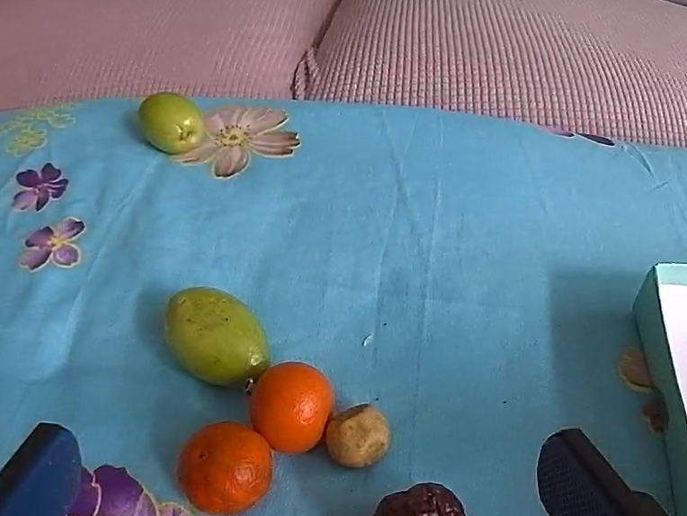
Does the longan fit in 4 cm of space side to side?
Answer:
Yes
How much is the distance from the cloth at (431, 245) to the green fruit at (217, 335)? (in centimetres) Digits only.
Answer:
12.7
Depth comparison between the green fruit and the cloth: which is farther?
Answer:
cloth
